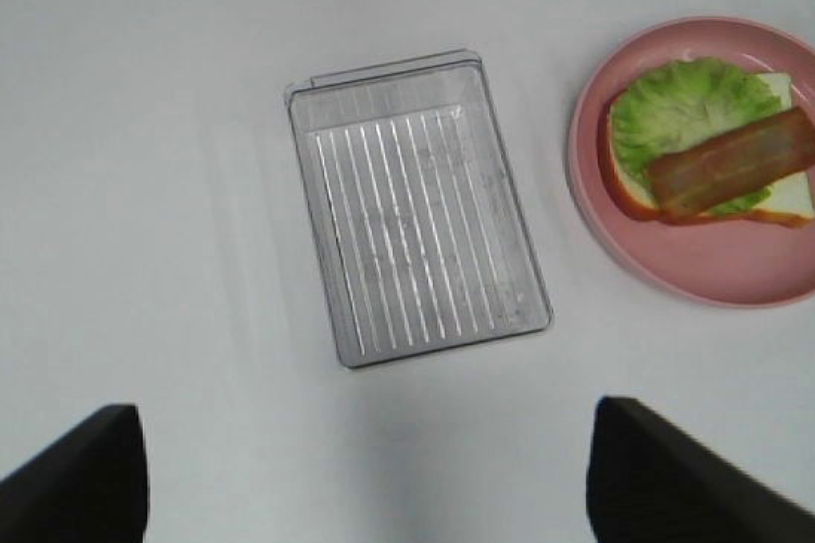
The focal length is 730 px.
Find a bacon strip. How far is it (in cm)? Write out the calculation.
Pixel: (730, 165)
Endpoints: (723, 134), (746, 192)
Size in the image = √((746 − 723)² + (192 − 134)²) = 62 px
Real size ≈ 4.2 cm
Distance = focal length × real size ÷ size in the image = 730 × 4.2 ÷ 62 = 49.5 cm
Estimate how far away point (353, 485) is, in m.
0.459
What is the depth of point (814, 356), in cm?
48.9
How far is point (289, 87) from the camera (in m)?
0.526
